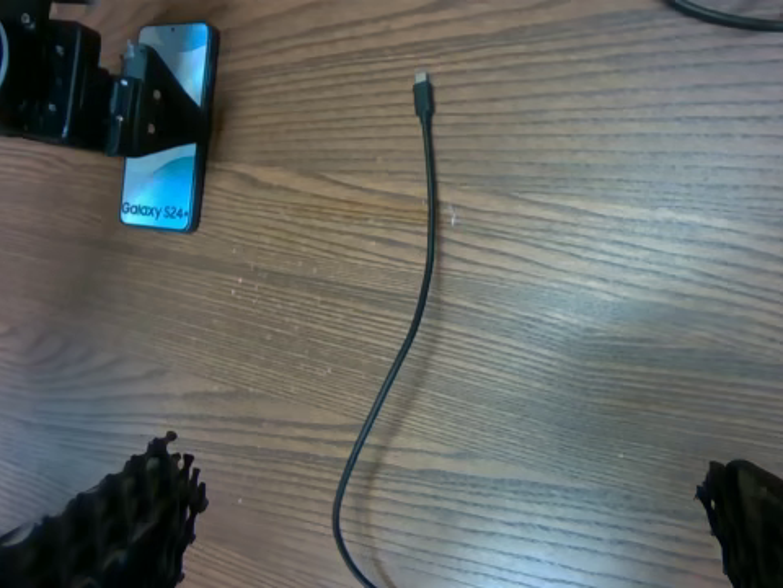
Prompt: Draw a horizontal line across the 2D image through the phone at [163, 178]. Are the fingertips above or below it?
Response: Below.

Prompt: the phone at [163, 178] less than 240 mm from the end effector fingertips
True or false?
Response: False.

